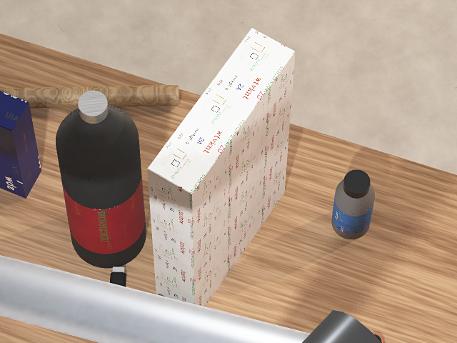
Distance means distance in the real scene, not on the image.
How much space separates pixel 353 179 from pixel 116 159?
0.974 feet

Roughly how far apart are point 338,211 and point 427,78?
0.945m

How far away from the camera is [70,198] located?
197.2cm

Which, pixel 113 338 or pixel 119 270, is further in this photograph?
pixel 119 270

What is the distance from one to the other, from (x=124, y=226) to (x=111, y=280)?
0.315 feet

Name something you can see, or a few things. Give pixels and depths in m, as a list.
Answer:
- bottle [353, 205]: 2.049 m

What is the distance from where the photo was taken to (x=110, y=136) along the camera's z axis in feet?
6.143

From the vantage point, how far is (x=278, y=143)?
1995 millimetres

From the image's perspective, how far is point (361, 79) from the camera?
2975 mm

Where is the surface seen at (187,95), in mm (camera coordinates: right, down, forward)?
(-50, -93, 2207)

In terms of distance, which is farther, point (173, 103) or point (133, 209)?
point (173, 103)

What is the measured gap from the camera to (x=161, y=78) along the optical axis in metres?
2.973

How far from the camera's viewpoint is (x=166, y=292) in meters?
2.050

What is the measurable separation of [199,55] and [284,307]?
3.230 feet

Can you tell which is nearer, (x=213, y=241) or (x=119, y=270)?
(x=213, y=241)

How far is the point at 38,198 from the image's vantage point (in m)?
2.142

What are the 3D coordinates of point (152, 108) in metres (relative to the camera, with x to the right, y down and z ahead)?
(-0.092, -0.076, 2.198)

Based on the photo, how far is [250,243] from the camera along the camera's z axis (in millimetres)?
2117
